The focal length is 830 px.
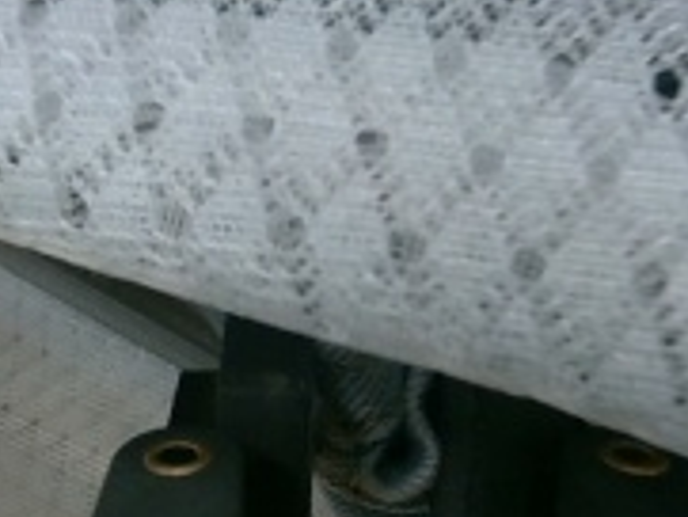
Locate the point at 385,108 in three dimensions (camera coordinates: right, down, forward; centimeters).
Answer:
(0.3, -1.3, 7.2)

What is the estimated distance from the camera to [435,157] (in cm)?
7.7

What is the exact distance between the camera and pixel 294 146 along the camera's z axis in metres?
0.073

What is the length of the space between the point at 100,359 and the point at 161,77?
0.096m

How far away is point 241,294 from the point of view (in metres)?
0.074

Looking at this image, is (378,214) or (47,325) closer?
(378,214)

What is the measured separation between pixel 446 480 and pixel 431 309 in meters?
0.024

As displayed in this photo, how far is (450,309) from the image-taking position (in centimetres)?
7.1

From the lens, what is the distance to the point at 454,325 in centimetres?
7.1

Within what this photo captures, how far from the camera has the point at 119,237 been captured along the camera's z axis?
0.074m

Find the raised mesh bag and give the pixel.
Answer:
(541,66)

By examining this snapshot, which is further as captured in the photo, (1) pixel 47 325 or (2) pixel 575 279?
(1) pixel 47 325

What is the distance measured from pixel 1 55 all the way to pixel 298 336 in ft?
0.129

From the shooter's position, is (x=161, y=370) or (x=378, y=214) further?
(x=161, y=370)

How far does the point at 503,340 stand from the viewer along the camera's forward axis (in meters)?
0.071

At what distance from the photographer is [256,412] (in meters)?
0.076

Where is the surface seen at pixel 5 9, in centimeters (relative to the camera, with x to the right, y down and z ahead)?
(-3.2, -2.4, 7.7)
